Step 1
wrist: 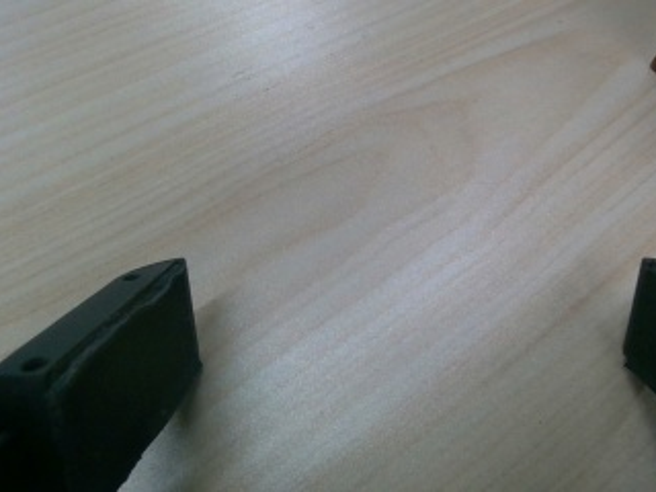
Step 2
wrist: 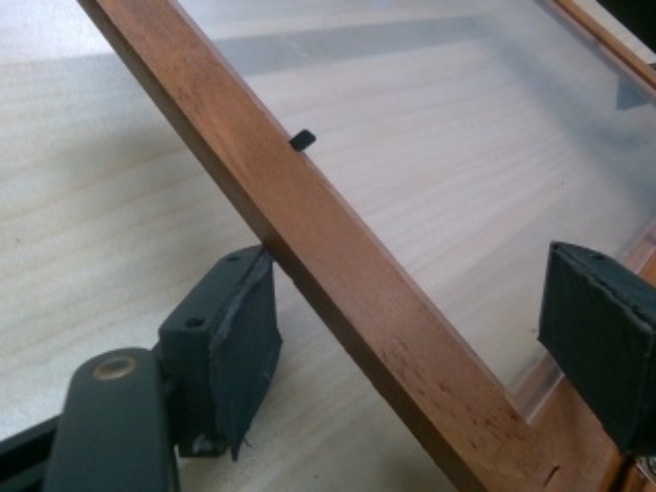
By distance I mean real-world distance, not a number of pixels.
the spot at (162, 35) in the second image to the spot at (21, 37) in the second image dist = 9 centimetres
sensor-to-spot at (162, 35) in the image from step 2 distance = 10 centimetres
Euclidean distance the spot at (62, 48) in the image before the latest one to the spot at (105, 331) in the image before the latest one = 13 centimetres
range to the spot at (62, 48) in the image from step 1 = 15 centimetres
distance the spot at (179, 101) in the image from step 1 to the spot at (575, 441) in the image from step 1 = 14 centimetres
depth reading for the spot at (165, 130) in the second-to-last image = 14 centimetres
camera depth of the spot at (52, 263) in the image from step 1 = 12 centimetres
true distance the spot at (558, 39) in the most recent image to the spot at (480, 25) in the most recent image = 9 centimetres
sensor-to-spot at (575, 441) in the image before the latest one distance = 9 centimetres
